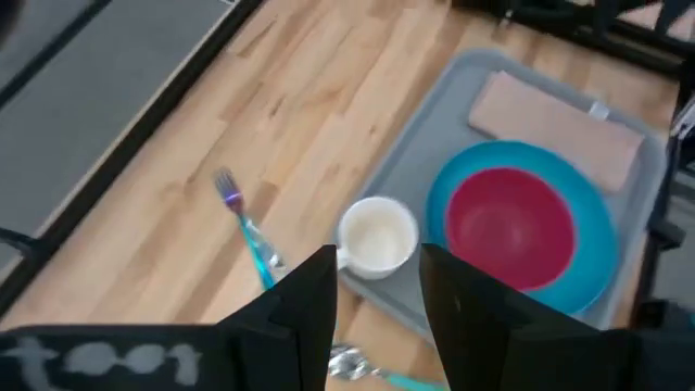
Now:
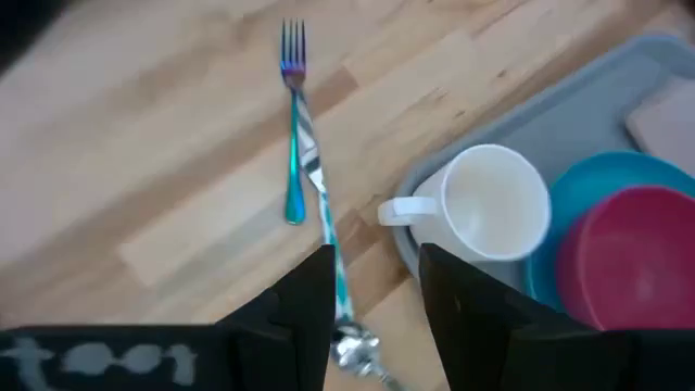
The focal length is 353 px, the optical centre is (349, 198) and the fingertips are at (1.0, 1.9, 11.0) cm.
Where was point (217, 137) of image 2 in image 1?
[202, 267]
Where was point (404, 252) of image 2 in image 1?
[351, 285]
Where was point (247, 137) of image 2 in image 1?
[221, 257]
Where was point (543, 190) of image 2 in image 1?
[405, 213]
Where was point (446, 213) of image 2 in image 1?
[353, 256]
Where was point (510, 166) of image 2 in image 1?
[380, 206]
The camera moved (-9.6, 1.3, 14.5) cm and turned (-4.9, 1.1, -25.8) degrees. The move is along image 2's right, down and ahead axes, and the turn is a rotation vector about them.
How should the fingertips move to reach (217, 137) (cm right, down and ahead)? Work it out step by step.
Match in image 1: (202, 267)
Lens distortion: small
Without the rotation = (202, 267) rotated by (4.9, -1.1, 25.8) degrees = (186, 165)
Shift in x = 186 - 217 = -31 px
Pixels from centre = 186 - 349 = -163 px
Depth = (focal length * move right - pixels from centre * move ahead) / shift = (353 * (-9.6) - (-163) * 14.5) / (-31) = (-3388.8 - (-2363.5)) / (-31) = -1025.3 / (-31) = 33.1 cm
Right of the camera = (x - centre x) * depth / focal length = (217 - 349) * 33.1 / 353 = -12.4 cm
Down from the camera = (y - centre y) * depth / focal length = (137 - 198) * 33.1 / 353 = -5.7 cm
From the fingertips = (right, down, depth) - fingertips = (-12.4, -5.7, 33.1) - (1.0, 1.9, 11.0) = (-13.4, -7.6, 22.1) cm
Would closing now pinch that exact spot? no
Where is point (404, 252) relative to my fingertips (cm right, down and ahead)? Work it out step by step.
Match in image 1: (351, 285)
Lens distortion: small
Without the rotation = (351, 285) rotated by (4.9, -1.1, 25.8) degrees = (314, 246)
Shift in x = 314 - 404 = -90 px
Pixels from centre = 314 - 349 = -35 px
Depth = (focal length * move right - pixels from centre * move ahead) / shift = (353 * (-9.6) - (-35) * 14.5) / (-90) = (-3388.8 - (-507.5)) / (-90) = -2881.3 / (-90) = 32.0 cm
Right of the camera = (x - centre x) * depth / focal length = (404 - 349) * 32.0 / 353 = 5.0 cm
Down from the camera = (y - centre y) * depth / focal length = (252 - 198) * 32.0 / 353 = 4.9 cm
From the fingertips = (right, down, depth) - fingertips = (5.0, 4.9, 32.0) - (1.0, 1.9, 11.0) = (4.0, 3.0, 21.0) cm
Would closing now pinch that exact spot? no
